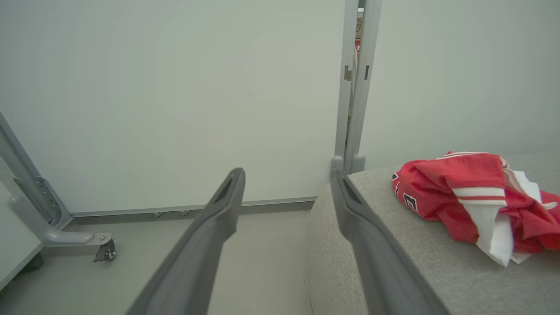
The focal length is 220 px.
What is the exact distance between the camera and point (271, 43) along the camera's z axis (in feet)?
1.708

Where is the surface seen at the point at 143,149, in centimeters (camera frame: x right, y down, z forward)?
(-42.2, -7.6, 64.9)

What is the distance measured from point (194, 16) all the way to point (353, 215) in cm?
60.2

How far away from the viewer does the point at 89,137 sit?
2.039 ft

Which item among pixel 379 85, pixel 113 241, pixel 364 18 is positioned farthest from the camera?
pixel 113 241

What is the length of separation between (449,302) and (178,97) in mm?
670

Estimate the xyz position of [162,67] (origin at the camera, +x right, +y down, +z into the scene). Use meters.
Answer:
(-0.302, -0.272, 0.537)

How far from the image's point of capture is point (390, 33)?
0.513 metres

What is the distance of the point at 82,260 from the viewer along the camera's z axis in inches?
27.19

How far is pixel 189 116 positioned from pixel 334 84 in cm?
41.5

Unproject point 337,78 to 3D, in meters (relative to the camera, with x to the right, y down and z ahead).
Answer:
(0.153, -0.256, 0.567)

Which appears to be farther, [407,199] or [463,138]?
[463,138]

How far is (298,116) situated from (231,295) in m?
0.534

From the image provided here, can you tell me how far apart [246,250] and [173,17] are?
0.667 meters

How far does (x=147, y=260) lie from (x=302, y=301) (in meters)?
0.511

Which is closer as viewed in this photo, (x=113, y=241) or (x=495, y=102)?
(x=495, y=102)

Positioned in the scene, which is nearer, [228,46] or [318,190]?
[228,46]

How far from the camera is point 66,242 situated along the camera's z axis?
646 millimetres

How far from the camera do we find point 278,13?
490 millimetres

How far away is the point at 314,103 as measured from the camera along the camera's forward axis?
0.598m

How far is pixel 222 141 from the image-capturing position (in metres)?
0.648

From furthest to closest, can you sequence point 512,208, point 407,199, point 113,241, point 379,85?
point 113,241 → point 379,85 → point 407,199 → point 512,208

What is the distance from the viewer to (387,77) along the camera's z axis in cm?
56.7
